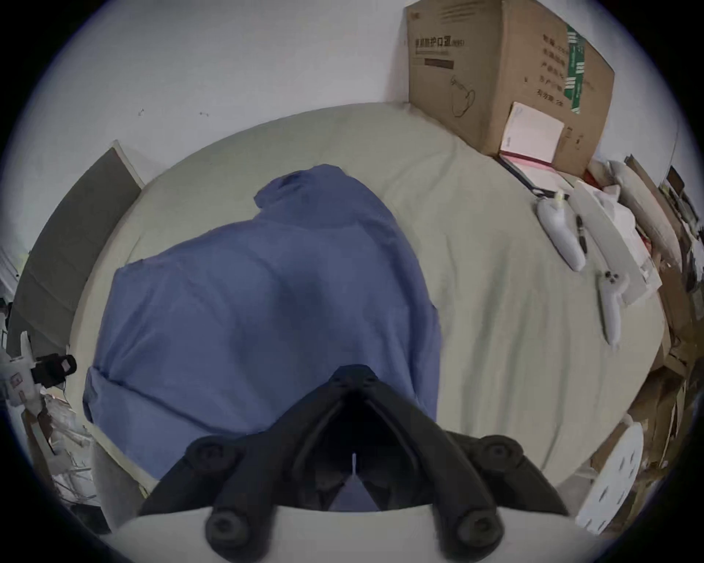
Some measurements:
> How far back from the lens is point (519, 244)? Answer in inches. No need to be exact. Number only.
9
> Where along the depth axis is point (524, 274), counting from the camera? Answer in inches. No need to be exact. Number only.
8
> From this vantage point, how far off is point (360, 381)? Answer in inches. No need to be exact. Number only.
3
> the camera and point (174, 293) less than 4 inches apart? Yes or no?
no
